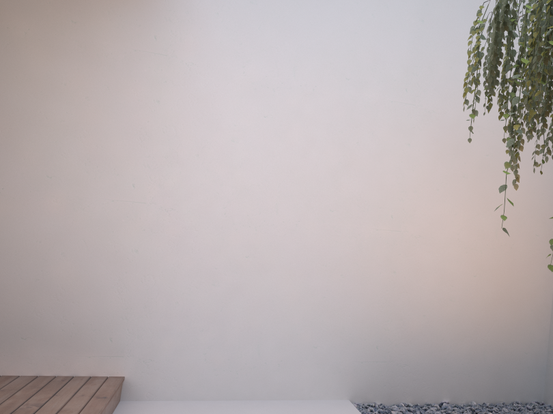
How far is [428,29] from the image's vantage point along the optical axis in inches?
155

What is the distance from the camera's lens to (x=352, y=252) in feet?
12.4

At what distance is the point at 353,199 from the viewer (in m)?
3.80

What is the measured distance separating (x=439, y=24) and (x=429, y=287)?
185cm

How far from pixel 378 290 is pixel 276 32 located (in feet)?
5.87

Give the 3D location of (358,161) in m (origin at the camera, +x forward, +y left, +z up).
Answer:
(3.82, -0.52, 0.30)

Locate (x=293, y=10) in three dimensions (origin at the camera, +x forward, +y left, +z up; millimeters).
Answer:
(3851, -101, 1254)

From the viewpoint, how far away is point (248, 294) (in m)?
3.70

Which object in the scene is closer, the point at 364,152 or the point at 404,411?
the point at 404,411

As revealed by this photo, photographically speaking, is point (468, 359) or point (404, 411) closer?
point (404, 411)

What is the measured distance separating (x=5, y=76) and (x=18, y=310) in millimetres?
1257

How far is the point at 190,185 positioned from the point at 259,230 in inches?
19.0

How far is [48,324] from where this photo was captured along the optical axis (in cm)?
359

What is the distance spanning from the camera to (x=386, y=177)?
3835mm

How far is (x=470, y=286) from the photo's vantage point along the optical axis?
3.84 meters

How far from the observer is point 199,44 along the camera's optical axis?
12.4ft

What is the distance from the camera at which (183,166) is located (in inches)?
146

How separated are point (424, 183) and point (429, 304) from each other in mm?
836

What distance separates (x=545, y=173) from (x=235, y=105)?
87.8 inches

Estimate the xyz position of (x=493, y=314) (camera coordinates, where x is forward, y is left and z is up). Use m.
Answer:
(3.85, -1.52, -0.77)
